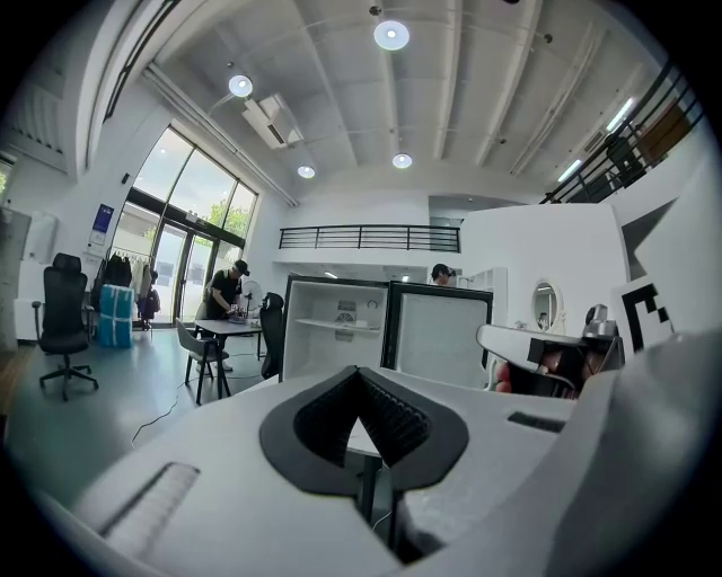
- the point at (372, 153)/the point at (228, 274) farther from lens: point at (372, 153)
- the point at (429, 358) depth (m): 0.51
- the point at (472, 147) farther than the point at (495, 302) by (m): 1.30
